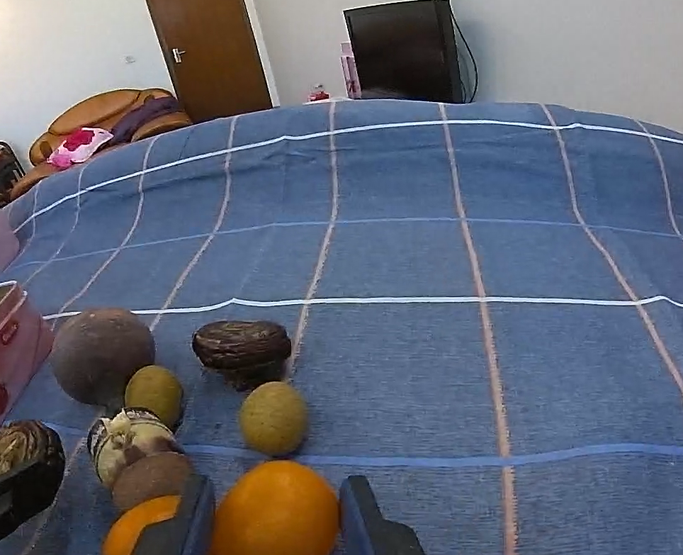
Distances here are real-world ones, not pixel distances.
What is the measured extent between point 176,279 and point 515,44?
140.1cm

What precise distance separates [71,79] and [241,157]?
4.098m

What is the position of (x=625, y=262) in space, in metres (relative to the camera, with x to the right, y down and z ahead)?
(0.175, -0.019, 0.228)

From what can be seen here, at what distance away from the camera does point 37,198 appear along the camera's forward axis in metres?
0.418

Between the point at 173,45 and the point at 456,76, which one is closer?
the point at 456,76

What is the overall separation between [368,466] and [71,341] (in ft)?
0.439

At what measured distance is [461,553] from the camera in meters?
0.109

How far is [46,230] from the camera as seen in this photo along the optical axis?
400mm

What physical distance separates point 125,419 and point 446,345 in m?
0.135

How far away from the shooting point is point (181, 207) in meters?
0.347

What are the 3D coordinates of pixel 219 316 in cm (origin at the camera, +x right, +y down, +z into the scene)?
(-6.4, 2.0, 22.4)

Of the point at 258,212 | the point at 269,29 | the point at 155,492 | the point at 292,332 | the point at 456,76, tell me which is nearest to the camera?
the point at 155,492

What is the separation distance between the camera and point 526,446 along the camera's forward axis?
138 mm

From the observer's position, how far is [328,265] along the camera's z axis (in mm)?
253

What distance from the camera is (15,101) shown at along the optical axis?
3.012 meters

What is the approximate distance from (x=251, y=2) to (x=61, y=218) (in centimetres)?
415.6

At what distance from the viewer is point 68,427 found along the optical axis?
16.8 cm

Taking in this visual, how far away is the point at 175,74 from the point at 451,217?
13.695ft

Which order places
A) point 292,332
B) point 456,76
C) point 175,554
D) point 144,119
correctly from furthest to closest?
point 144,119
point 456,76
point 292,332
point 175,554

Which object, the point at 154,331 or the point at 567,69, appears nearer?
the point at 154,331

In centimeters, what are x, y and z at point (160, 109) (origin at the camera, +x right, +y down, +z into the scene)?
(-136.5, -142.0, 311.7)

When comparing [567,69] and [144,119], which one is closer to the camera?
[567,69]

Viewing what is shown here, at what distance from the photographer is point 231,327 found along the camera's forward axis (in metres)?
0.178
